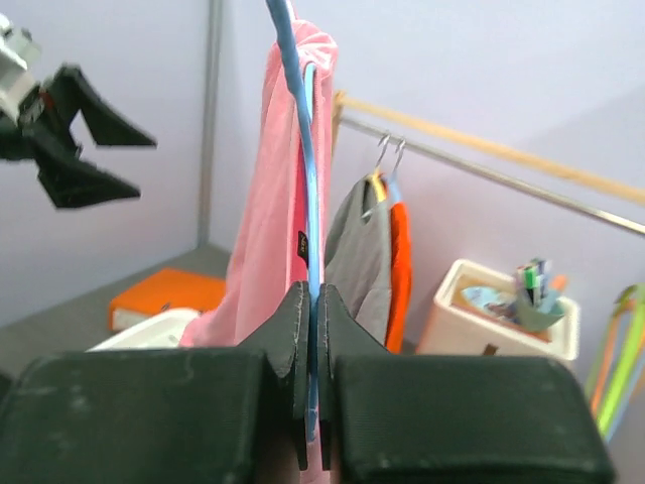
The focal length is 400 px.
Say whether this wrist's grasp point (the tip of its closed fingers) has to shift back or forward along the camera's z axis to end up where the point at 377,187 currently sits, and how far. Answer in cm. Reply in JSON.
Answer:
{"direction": "forward", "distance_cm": 49.6}

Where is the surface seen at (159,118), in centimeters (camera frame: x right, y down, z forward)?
(-43.4, -32.5, 103.6)

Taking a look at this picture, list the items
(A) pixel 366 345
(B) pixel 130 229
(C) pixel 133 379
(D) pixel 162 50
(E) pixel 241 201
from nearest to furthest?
1. (C) pixel 133 379
2. (A) pixel 366 345
3. (D) pixel 162 50
4. (B) pixel 130 229
5. (E) pixel 241 201

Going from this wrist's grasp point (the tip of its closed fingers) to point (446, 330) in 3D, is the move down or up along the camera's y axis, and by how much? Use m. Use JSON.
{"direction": "down", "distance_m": 0.162}

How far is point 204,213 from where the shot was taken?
4.277 ft

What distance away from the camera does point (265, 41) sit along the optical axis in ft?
3.402

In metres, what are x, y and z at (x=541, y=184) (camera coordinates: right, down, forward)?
(0.451, -0.119, 0.811)

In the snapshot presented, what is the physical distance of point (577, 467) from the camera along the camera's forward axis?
0.096ft

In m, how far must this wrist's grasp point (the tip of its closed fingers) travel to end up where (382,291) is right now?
0.379

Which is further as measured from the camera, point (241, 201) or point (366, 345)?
point (241, 201)

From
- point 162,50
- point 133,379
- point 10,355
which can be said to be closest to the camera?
point 133,379

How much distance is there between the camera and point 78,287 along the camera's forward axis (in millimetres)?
1000

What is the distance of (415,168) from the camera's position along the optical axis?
3.075 ft

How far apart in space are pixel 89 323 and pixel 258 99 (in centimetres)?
71.8

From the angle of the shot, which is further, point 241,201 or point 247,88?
point 241,201

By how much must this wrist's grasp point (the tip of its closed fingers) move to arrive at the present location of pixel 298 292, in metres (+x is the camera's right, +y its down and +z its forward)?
(-0.005, -0.002, -0.024)

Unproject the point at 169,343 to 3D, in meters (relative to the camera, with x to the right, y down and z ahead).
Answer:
(-0.310, 0.204, 0.789)

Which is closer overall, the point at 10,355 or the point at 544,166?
the point at 544,166

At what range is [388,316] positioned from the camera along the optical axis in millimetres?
526

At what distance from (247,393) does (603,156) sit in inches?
36.11

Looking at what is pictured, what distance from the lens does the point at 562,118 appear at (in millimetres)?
766

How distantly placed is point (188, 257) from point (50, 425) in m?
1.299

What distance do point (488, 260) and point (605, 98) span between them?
39.1 centimetres

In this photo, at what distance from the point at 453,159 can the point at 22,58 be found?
0.507m

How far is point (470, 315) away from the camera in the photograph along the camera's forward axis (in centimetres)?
77.9

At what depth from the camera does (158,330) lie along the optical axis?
76.6 cm

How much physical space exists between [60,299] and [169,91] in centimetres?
59.8
